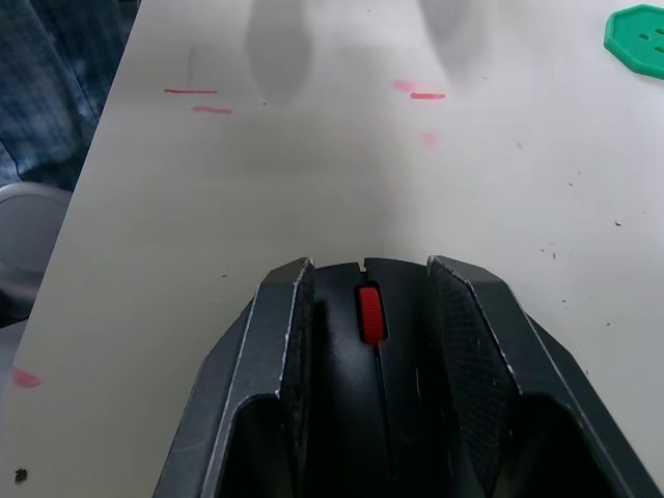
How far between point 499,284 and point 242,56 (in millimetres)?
159

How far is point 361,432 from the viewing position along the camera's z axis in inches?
3.20

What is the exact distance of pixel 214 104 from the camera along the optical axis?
0.168 m

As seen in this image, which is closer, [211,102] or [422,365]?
[422,365]

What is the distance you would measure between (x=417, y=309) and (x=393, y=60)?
13.2 cm

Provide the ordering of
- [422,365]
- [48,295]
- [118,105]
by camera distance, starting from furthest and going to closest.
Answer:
[118,105] > [48,295] > [422,365]

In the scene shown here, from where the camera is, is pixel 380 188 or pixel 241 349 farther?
pixel 380 188

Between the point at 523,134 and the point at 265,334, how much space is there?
5.67 inches

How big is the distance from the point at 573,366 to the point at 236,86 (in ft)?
0.530

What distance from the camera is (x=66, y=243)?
0.135 meters

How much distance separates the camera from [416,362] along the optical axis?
0.286ft

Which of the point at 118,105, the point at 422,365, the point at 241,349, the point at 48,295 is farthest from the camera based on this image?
the point at 118,105

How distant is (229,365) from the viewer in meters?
0.062

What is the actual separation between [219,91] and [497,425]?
161 millimetres

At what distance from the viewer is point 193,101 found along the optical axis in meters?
0.170

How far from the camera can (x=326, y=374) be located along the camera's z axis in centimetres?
8.7

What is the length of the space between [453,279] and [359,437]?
3.7 centimetres

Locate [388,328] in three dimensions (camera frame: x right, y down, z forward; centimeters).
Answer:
(1.3, 1.9, 9.1)

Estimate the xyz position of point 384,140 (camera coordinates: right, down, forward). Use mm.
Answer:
(20, -40, 159)

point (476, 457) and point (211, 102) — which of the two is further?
point (211, 102)

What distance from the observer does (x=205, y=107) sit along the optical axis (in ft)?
0.551

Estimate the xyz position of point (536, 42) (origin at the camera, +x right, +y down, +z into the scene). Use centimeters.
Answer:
(9.7, -9.5, 19.2)

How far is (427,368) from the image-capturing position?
0.283ft
